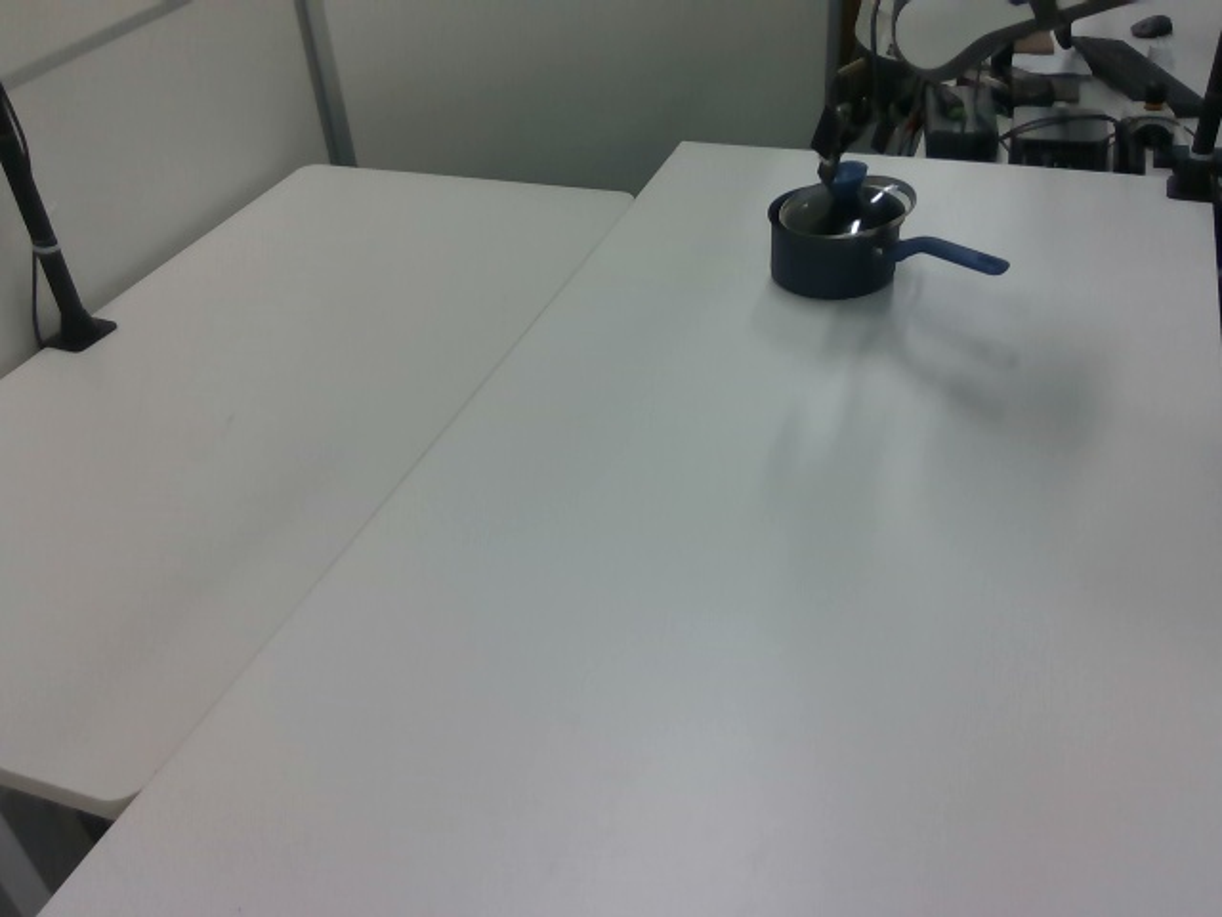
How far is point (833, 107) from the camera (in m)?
1.28
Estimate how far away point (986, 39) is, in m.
1.05
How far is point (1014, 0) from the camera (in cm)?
101.3
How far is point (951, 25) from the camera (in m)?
1.05
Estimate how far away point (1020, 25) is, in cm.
102.3
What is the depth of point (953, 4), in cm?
104.7
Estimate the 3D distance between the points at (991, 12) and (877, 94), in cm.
24.2
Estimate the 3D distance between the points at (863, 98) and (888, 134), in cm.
11.6
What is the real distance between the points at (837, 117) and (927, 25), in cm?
21.7
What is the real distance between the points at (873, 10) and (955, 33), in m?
0.17
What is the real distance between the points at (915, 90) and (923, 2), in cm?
28.8
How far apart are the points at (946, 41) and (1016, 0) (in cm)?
7.2
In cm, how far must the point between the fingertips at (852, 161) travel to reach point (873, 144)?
4.3
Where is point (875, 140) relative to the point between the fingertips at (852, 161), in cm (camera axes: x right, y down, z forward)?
3.0, -2.9, 1.3
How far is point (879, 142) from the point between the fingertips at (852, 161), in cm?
4.4
